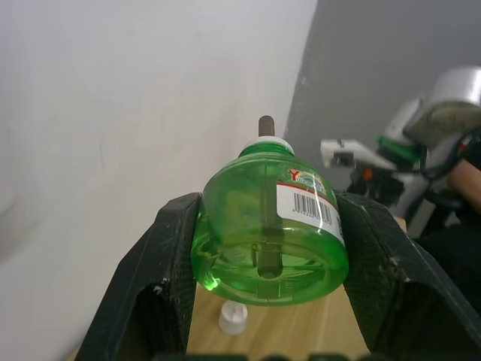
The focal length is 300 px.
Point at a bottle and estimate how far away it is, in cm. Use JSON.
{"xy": [269, 234], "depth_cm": 6.8}
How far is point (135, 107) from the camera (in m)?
0.245
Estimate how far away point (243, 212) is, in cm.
7.3
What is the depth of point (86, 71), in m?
0.193
